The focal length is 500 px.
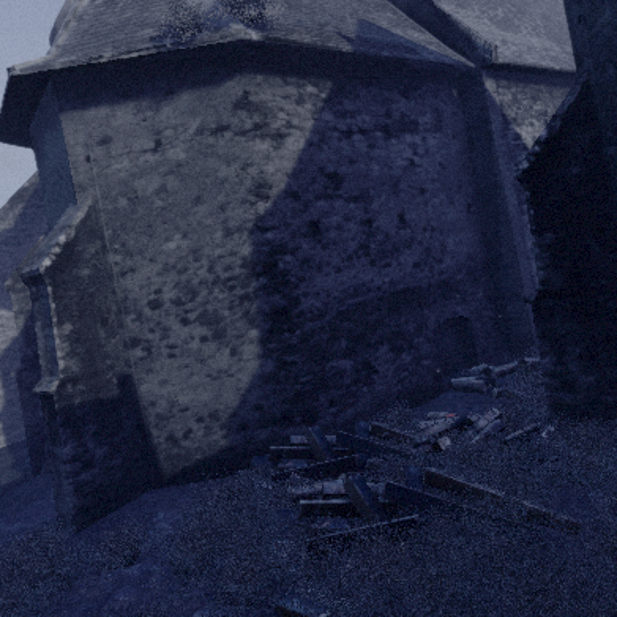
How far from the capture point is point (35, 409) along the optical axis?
11094 mm

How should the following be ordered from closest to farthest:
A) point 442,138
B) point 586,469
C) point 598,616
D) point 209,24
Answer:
point 598,616 < point 586,469 < point 209,24 < point 442,138

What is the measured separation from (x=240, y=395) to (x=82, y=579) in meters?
3.31

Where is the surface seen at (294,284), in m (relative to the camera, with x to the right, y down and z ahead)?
(-0.24, -0.45, 8.66)

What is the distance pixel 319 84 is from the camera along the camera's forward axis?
357 inches

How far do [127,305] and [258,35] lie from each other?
16.4 ft

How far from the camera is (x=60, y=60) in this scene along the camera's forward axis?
7.75 metres

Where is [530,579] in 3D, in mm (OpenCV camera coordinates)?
(1990, 2385, 4767)

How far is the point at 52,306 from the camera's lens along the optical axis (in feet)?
26.3

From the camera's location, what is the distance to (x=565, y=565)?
4714 millimetres

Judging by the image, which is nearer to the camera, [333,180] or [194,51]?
[194,51]

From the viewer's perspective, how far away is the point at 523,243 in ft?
38.4

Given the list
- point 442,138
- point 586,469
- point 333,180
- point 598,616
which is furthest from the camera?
point 442,138

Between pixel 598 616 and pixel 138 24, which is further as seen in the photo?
pixel 138 24

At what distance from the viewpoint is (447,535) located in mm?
5294

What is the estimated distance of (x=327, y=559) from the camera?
5773mm

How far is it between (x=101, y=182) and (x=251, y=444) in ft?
17.0

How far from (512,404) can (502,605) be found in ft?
15.0

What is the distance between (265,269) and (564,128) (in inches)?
195

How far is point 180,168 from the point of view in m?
8.43

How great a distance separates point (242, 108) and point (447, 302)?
6028 mm

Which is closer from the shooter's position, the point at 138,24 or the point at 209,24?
the point at 209,24

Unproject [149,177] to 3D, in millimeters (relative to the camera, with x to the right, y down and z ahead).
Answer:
(-2725, -2275, 8497)
